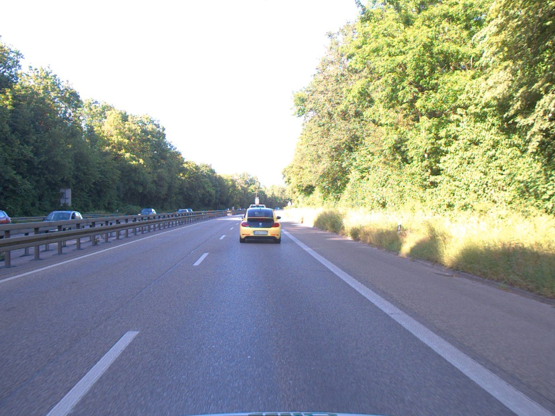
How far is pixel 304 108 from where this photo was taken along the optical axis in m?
57.4

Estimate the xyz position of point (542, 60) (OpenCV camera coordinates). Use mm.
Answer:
(7335, -3899, 15689)

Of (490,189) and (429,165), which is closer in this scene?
(490,189)

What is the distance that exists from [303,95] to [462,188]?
37.7 metres

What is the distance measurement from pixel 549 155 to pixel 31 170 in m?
51.5

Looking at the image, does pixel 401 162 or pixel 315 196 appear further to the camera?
pixel 315 196

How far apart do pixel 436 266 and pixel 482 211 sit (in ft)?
19.0

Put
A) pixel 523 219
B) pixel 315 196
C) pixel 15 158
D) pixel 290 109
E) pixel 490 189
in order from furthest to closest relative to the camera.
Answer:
1. pixel 315 196
2. pixel 290 109
3. pixel 15 158
4. pixel 490 189
5. pixel 523 219

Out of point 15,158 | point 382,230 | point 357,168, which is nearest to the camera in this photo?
point 382,230

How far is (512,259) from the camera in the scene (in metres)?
11.7

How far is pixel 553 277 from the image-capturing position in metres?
9.95

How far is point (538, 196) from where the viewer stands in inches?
673

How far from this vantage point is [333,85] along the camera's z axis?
52516mm

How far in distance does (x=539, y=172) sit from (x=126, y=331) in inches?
548

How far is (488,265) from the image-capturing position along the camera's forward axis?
12.6m

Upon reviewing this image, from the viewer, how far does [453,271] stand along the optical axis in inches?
574

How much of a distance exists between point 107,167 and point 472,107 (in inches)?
2577

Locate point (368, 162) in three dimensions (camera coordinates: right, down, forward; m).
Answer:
(6.80, -3.23, 41.87)

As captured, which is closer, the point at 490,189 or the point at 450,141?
the point at 490,189

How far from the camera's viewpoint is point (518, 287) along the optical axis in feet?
36.5

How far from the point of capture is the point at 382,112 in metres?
30.9

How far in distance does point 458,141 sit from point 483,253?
11.4 meters

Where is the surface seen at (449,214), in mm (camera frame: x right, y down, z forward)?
(7281, 261, 23931)
